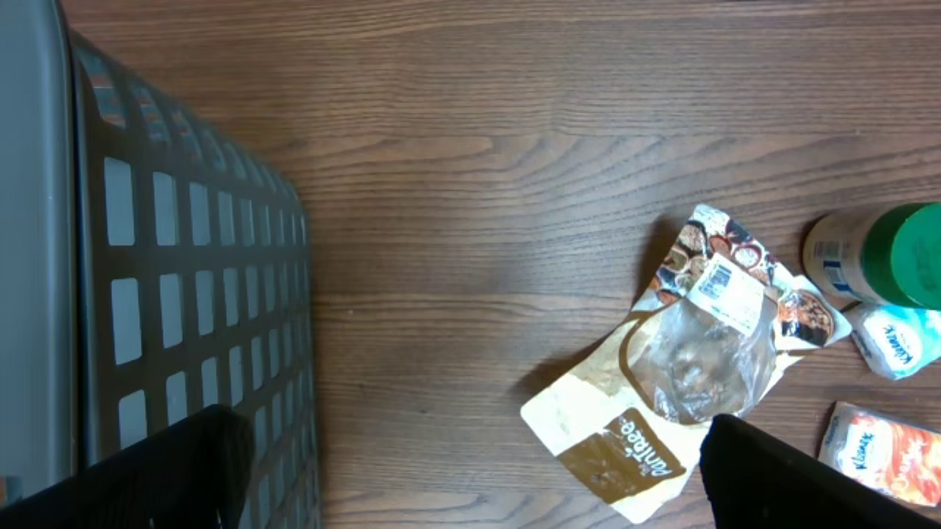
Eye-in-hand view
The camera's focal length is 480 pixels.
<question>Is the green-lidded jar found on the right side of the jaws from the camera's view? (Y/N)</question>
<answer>Y</answer>
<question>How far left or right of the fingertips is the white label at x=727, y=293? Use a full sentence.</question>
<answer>Measured sideways from the fingers, the position of the white label at x=727, y=293 is 0.17 m right.</answer>
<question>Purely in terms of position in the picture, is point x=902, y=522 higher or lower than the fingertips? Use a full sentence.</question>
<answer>Point x=902, y=522 is lower in the picture.</answer>
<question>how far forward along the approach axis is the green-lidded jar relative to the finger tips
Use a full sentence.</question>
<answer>Depth-wise, along the approach, the green-lidded jar lies in front of the fingers by 0.20 m.</answer>
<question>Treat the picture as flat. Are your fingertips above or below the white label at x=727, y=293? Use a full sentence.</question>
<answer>The fingertips appear below the white label at x=727, y=293 in the picture.</answer>
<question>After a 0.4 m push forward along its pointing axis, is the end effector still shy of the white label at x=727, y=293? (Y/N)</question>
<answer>N</answer>
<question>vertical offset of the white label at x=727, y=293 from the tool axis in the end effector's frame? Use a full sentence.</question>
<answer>For the arm to point straight at the white label at x=727, y=293, its up/down shift in the gripper's own frame is 0.09 m down.</answer>
